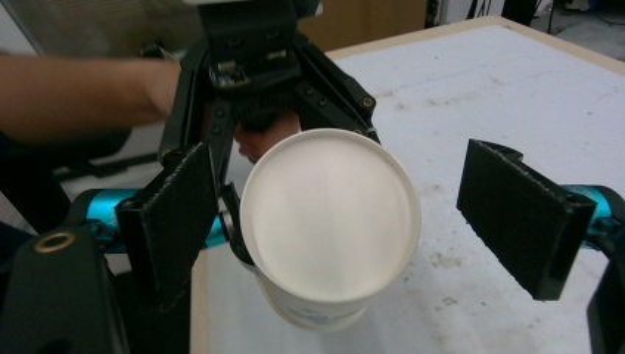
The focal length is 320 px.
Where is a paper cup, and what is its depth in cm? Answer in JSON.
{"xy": [330, 211], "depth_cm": 8.9}
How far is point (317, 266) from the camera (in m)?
0.085
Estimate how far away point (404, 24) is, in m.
1.783
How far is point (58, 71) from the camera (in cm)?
31.3
